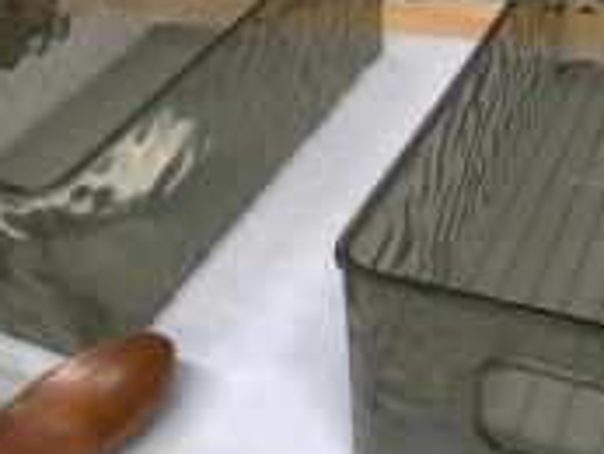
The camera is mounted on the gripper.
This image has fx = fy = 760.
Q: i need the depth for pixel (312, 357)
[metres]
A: It's about 0.252 m away.
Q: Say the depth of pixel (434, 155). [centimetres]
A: It's 22.0 cm away.
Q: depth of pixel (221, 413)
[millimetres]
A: Maybe 236 mm.
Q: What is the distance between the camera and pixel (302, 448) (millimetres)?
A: The depth is 223 mm.
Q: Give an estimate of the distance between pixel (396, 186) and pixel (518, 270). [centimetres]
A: The distance is about 9.6 cm.
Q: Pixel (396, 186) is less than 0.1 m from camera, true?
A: no
